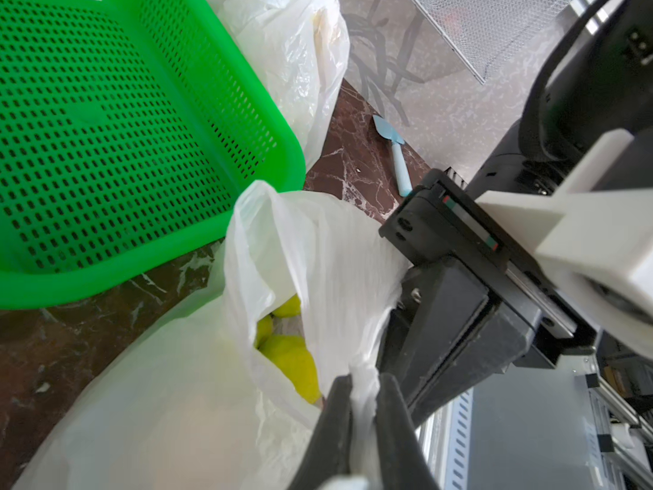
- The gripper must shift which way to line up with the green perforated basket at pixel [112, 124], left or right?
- Left!
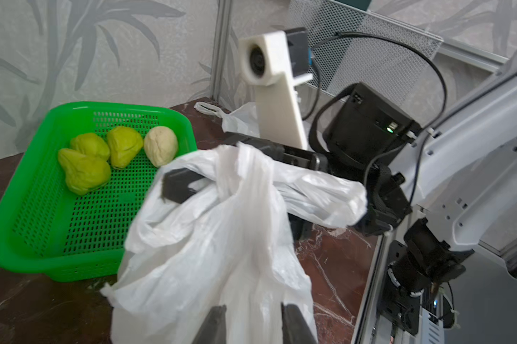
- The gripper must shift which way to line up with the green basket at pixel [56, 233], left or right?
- Left!
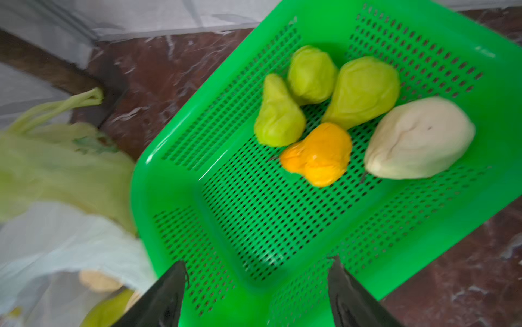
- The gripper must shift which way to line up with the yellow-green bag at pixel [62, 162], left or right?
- Left!
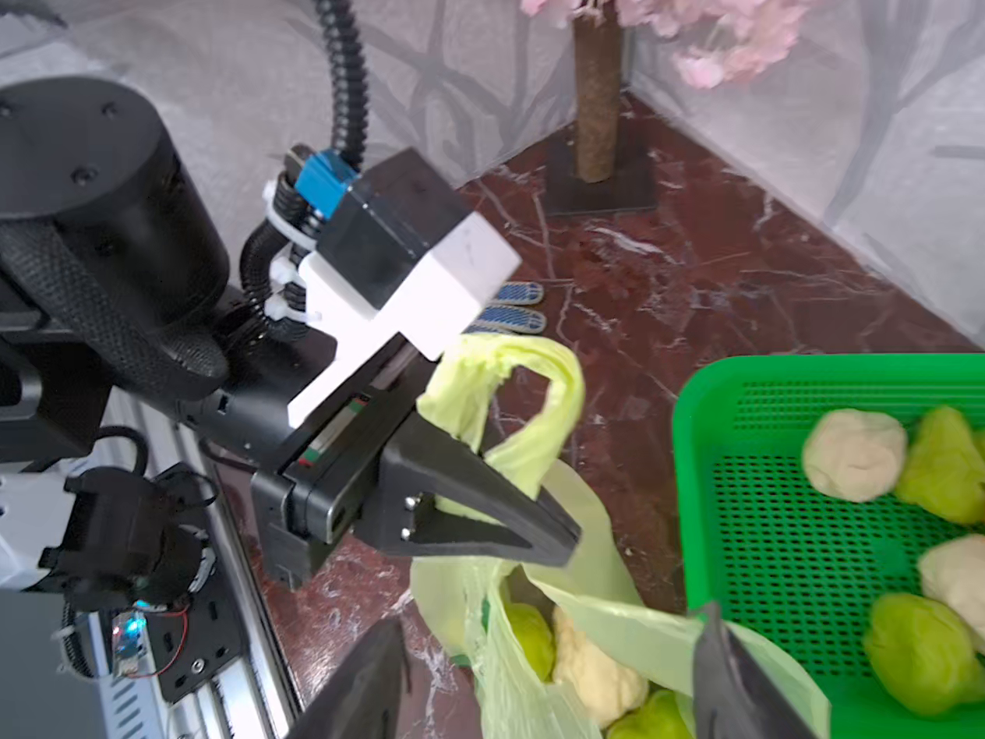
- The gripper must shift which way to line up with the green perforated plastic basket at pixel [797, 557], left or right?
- Right!
